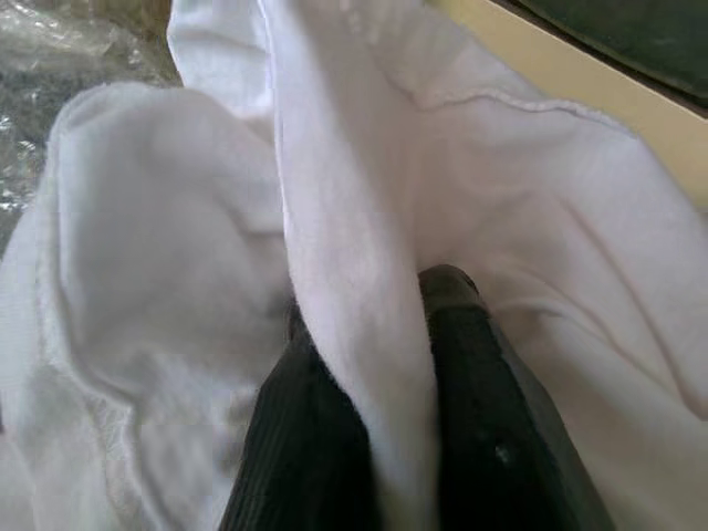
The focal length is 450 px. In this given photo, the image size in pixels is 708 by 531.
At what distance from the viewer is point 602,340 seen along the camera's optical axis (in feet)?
0.27

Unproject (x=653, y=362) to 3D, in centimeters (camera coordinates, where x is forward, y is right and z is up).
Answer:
(8.1, 5.4, -1.8)

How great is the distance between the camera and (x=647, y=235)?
0.290ft

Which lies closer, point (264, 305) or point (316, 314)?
point (316, 314)

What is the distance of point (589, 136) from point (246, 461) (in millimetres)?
88

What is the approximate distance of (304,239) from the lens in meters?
0.06

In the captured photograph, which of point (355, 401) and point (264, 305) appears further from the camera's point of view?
point (264, 305)

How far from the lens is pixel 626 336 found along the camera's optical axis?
0.271ft

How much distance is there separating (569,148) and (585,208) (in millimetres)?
13

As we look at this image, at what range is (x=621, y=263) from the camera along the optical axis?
90 mm

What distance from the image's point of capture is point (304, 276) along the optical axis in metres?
0.06

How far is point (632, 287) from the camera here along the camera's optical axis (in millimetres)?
88

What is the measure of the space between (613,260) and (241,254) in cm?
7.4

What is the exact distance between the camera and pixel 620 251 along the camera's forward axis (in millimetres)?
90

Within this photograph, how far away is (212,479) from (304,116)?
0.06m

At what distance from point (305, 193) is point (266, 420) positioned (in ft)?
0.10

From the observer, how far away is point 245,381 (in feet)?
0.25

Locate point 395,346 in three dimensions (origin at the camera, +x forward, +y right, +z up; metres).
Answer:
(0.058, 0.005, -0.011)

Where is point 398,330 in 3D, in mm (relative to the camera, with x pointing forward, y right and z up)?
(59, 6, -9)

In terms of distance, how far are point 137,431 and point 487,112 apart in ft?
0.31
